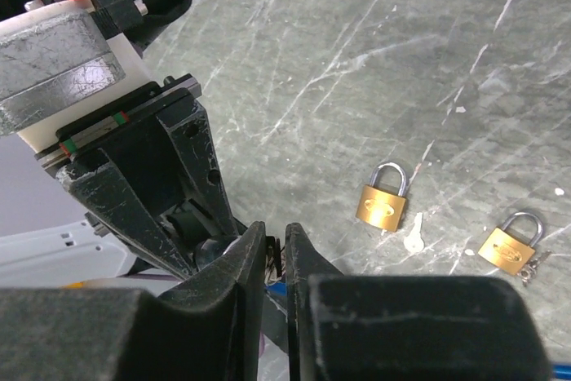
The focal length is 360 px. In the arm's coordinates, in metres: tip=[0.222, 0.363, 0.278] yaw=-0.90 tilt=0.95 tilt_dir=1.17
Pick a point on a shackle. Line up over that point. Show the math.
Shackle: pixel (515, 215)
Going straight down, the gripper lands at: (430, 186)
Gap right in the picture ~ 0.077 m
Gap up in the picture ~ -0.023 m
Picture right, in the arm's axes = (cos(yaw), sin(yaw)) = (cos(-0.90), sin(-0.90)) = (0.622, -0.783)
Picture up, in the arm's axes = (-sin(yaw), cos(yaw)) = (0.783, 0.622)
Move = gap right * picture right + gap up * picture up = 0.077 * (0.622, -0.783) + (-0.023) * (0.783, 0.622) = (0.030, -0.075) m
Target = tip + move = (0.222, 0.363) + (0.030, -0.075) = (0.252, 0.288) m
Distance to move = sqrt(0.030**2 + (-0.075)**2) = 0.081 m
Lined up before moving (within 0.02 m)? 0.081 >= 0.02, so no
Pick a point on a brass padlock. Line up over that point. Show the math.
Brass padlock: pixel (380, 207)
Going straight down, the gripper lands at: (430, 186)
Gap right in the picture ~ -0.047 m
Gap up in the picture ~ -0.024 m
Picture right, in the arm's axes = (cos(yaw), sin(yaw)) = (cos(-0.90), sin(-0.90)) = (0.622, -0.783)
Picture up, in the arm's axes = (-sin(yaw), cos(yaw)) = (0.783, 0.622)
Move = gap right * picture right + gap up * picture up = -0.047 * (0.622, -0.783) + (-0.024) * (0.783, 0.622) = (-0.048, 0.022) m
Target = tip + move = (0.222, 0.363) + (-0.048, 0.022) = (0.174, 0.385) m
Distance to move = sqrt((-0.048)**2 + 0.022**2) = 0.053 m
Lined up before moving (within 0.02 m)? 0.053 >= 0.02, so no
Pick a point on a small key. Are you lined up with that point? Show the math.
Small key: pixel (526, 274)
Going straight down, the gripper lands at: (430, 186)
Gap right in the picture ~ 0.089 m
Gap up in the picture ~ -0.078 m
Picture right, in the arm's axes = (cos(yaw), sin(yaw)) = (cos(-0.90), sin(-0.90)) = (0.622, -0.783)
Picture up, in the arm's axes = (-sin(yaw), cos(yaw)) = (0.783, 0.622)
Move = gap right * picture right + gap up * picture up = 0.089 * (0.622, -0.783) + (-0.078) * (0.783, 0.622) = (-0.006, -0.118) m
Target = tip + move = (0.222, 0.363) + (-0.006, -0.118) = (0.216, 0.245) m
Distance to move = sqrt((-0.006)**2 + (-0.118)**2) = 0.118 m
Lined up (within 0.02 m)? 0.118 >= 0.02, so no
